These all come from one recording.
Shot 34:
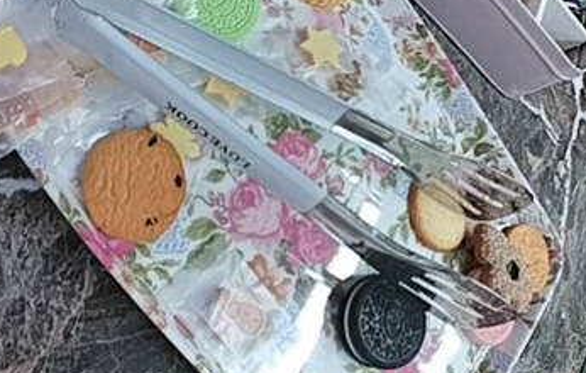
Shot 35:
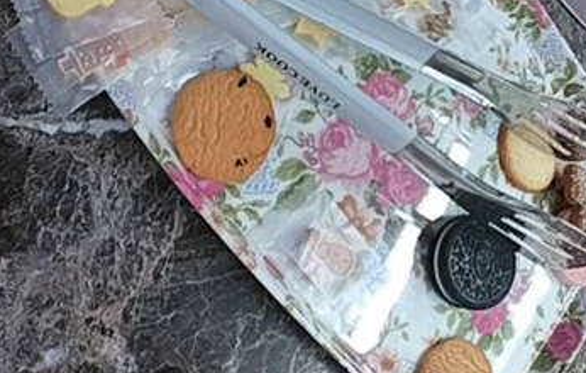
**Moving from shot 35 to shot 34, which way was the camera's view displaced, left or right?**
right

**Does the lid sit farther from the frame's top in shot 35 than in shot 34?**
no

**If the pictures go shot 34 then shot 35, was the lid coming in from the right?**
no

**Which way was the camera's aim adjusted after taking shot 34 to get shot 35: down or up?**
down

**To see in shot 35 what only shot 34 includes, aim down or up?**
up

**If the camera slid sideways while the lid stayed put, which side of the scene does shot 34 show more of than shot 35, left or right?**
right

